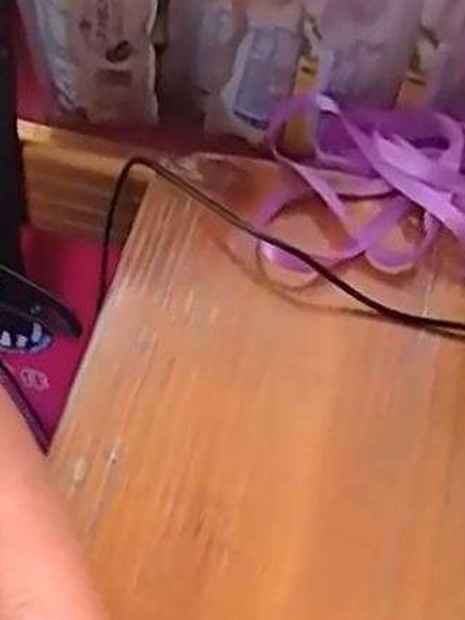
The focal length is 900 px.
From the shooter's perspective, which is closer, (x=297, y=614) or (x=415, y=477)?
(x=297, y=614)

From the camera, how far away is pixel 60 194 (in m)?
0.549

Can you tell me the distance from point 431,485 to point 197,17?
0.299 meters

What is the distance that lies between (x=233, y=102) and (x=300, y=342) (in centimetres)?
18.5

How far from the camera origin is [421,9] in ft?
1.587

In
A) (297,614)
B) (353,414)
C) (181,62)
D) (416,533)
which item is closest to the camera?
(297,614)

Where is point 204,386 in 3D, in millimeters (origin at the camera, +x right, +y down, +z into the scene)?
(-12, 34, 400)

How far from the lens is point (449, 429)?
1.286 feet

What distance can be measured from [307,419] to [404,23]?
0.223m

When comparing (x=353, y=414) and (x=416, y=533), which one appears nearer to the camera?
(x=416, y=533)

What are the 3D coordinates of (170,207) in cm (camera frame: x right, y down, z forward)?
(-3.2, -5.1, 46.6)

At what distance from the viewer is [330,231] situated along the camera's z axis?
1.514 ft

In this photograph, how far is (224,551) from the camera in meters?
0.340

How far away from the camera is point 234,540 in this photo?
342 millimetres

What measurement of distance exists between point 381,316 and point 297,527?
0.119m

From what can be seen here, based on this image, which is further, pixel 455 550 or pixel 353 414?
pixel 353 414

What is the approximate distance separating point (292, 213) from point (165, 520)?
184 mm

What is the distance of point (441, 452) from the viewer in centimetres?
38.4

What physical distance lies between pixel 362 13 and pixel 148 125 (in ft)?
0.453

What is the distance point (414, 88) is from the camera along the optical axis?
1.688 feet

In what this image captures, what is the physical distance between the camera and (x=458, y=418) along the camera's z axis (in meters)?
0.397

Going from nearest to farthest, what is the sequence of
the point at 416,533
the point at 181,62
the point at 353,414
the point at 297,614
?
the point at 297,614, the point at 416,533, the point at 353,414, the point at 181,62

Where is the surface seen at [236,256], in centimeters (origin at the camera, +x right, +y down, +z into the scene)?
(0.1, -2.6, 46.3)
